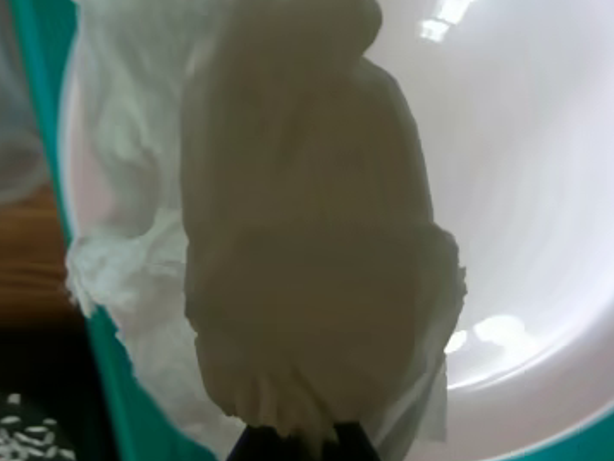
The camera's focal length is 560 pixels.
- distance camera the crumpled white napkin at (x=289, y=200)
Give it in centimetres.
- Roughly 9.4 centimetres from the viewpoint.
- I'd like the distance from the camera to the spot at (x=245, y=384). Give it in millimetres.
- Maybe 84 millimetres.
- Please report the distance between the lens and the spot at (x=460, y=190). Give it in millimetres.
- Around 167 millimetres.
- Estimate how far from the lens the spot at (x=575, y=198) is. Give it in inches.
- Depth: 6.4 inches.
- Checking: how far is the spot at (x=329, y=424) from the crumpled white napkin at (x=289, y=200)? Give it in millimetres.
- The distance is about 36 millimetres.
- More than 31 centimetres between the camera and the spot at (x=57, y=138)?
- No
